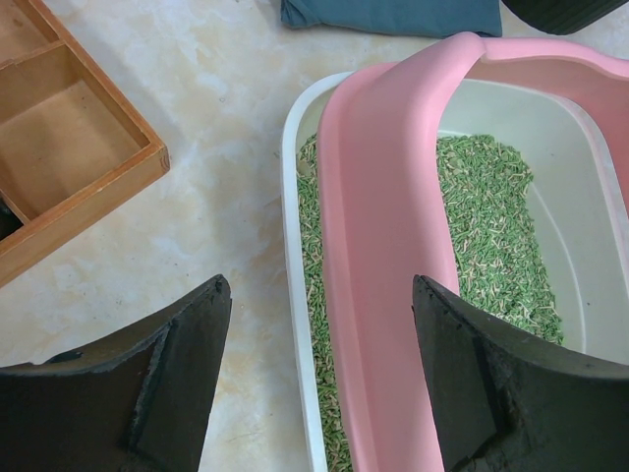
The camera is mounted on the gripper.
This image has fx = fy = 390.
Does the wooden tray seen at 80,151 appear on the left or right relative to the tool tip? To grasp the wooden tray seen at 80,151, the jaws have to slide left.
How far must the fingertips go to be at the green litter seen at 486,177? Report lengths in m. The Euclidean distance from the gripper fingertips to the green litter seen at 486,177 is 0.27 metres.
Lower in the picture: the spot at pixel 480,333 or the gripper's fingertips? In the picture, the spot at pixel 480,333 appears lower than the gripper's fingertips.
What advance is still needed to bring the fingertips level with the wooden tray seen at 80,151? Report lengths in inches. The approach-axis offset between the TCP and the wooden tray seen at 80,151 is 5 inches.
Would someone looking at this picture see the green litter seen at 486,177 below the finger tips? No.
